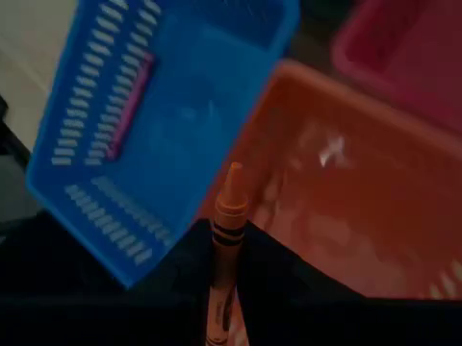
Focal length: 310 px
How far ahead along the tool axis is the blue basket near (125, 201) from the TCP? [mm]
104mm from the fingertips.
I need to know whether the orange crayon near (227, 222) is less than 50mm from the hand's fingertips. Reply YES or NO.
YES
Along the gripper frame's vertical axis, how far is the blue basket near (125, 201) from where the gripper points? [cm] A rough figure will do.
Shift 4cm down.
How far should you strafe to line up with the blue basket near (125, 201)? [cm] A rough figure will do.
Something like 6cm left.
